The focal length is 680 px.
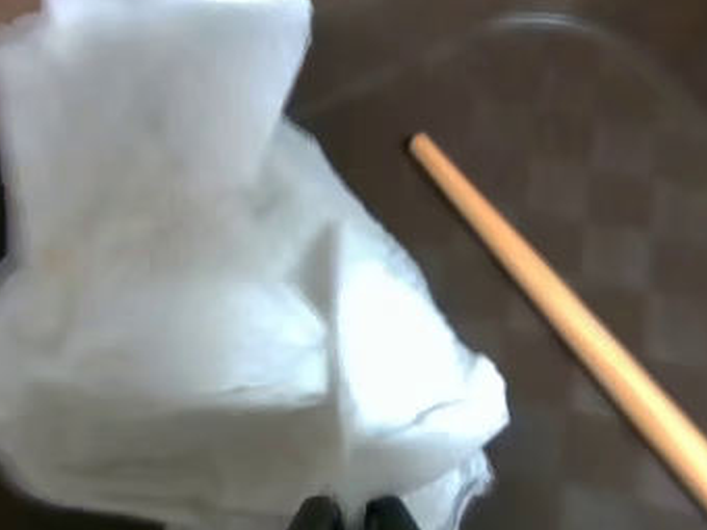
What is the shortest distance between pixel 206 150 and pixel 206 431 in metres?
0.05

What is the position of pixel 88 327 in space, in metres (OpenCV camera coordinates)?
(-0.043, 0.010, 0.109)

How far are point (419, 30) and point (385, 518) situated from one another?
0.334 ft

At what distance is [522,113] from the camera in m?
0.14

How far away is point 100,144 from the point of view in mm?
117

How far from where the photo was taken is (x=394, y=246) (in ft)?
0.41

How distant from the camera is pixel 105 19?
0.395ft

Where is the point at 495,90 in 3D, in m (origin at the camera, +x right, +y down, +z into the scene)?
(0.029, -0.036, 0.141)

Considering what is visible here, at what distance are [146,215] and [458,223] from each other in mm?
57

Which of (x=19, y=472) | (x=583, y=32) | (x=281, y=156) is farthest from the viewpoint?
(x=583, y=32)

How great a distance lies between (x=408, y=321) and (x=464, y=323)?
1.1 cm

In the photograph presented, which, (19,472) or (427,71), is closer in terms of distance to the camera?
(19,472)

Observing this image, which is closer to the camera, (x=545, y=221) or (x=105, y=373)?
(x=105, y=373)

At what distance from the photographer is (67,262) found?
0.11 m

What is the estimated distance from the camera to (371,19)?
0.465 feet

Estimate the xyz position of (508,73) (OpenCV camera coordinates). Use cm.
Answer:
(3.2, -4.0, 14.2)

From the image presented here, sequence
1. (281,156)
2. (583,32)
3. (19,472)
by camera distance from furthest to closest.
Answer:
(583,32)
(281,156)
(19,472)

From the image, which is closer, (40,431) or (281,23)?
(40,431)

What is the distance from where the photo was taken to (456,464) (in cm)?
10.7

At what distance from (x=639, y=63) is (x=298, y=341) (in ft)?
0.31

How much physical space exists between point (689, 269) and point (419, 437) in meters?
0.06

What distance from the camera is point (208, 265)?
11.6 cm

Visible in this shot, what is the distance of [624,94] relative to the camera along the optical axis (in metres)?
0.14
